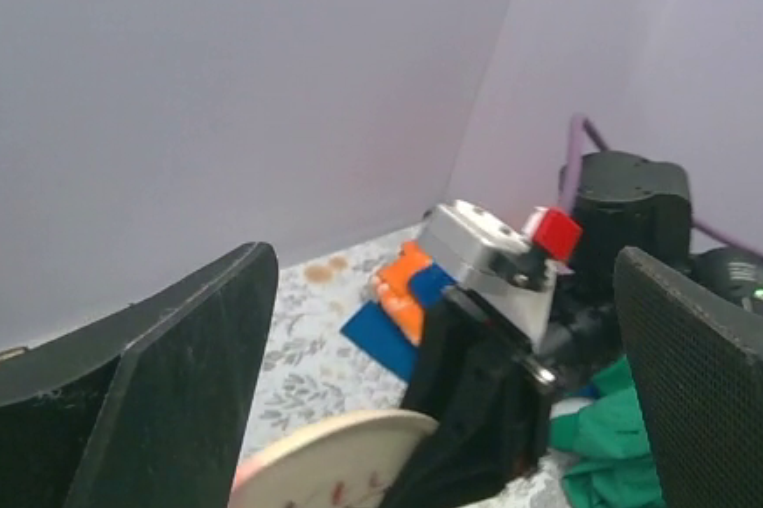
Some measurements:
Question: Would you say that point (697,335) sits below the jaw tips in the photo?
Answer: Yes.

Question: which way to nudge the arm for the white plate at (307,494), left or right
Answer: Left.

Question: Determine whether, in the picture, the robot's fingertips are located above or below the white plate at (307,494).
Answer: Above.

